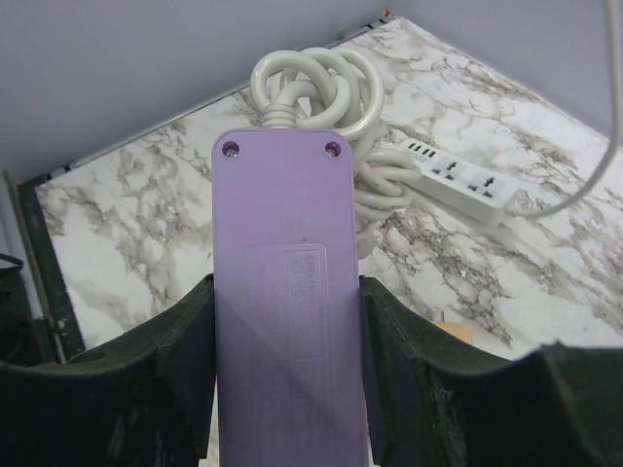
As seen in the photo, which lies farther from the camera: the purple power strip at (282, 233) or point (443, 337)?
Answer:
The purple power strip at (282, 233) is the more distant one.
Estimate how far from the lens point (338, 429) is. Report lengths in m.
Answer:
Close to 0.120 m.
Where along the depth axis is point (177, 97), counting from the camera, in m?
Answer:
I'd estimate 0.651 m.
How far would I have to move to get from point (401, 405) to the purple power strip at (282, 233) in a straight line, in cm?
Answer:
Around 6.7 cm.
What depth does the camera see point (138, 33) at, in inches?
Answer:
21.7 in from the camera.
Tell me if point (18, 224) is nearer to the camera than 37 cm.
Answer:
No
